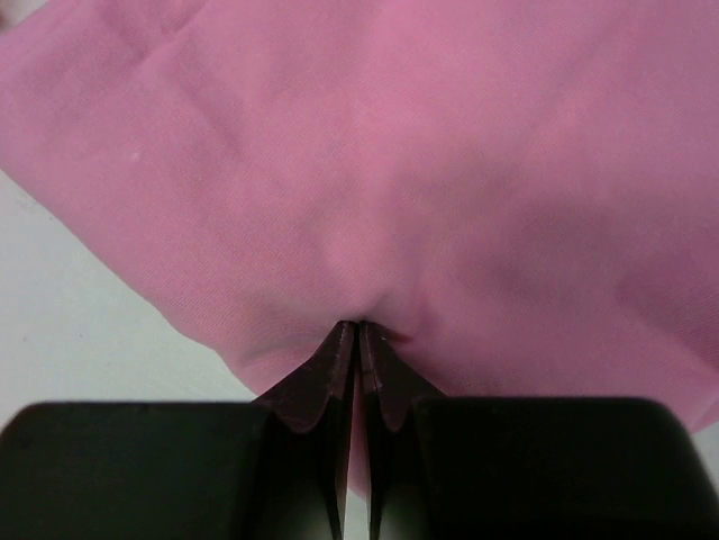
Prompt: What depth does the camera see the surface at 112,176 at, in inches? Format: JSON
Response: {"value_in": 5.8}

Prompt: Need depth of the surface at 218,342 from the camera. (Unit: inches) Format: JSON
Response: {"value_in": 5.9}

Prompt: More than 9 inches between the camera and the surface at 174,98? Format: JSON
Response: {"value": false}

Prompt: What's the length of the vector from the surface at 598,269 to the surface at 112,176, in inches? Format: JSON
Response: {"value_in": 6.3}

